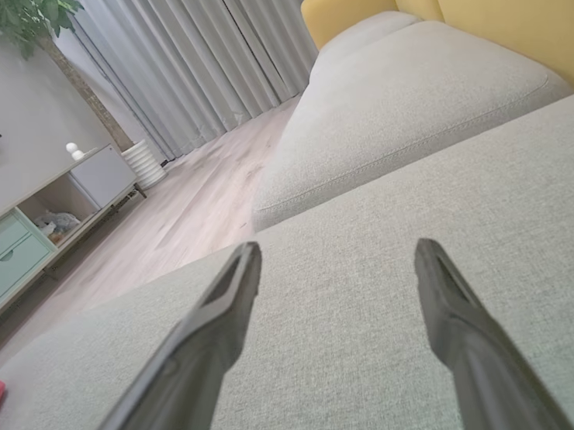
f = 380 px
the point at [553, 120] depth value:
0.334m
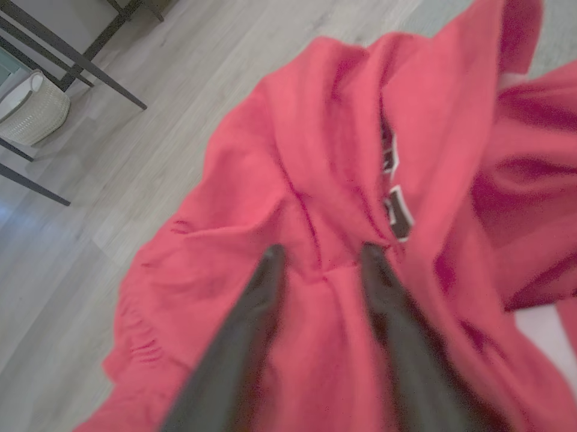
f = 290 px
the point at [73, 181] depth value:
1.224m
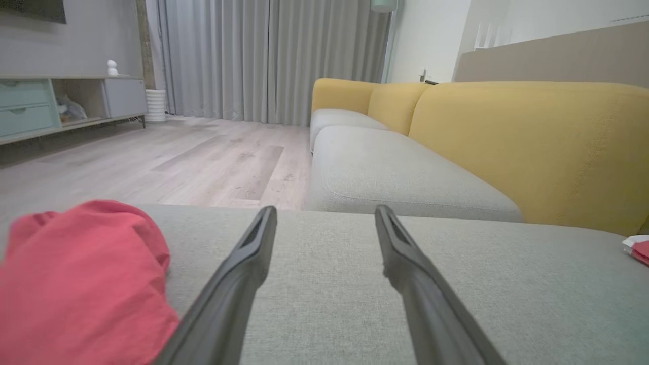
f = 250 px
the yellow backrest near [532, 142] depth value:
0.709m
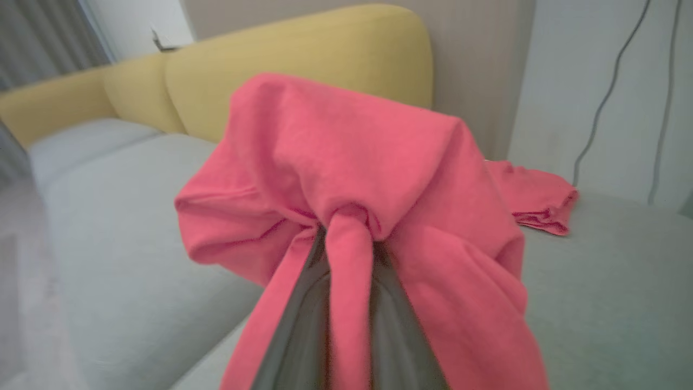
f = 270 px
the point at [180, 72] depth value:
1.076m
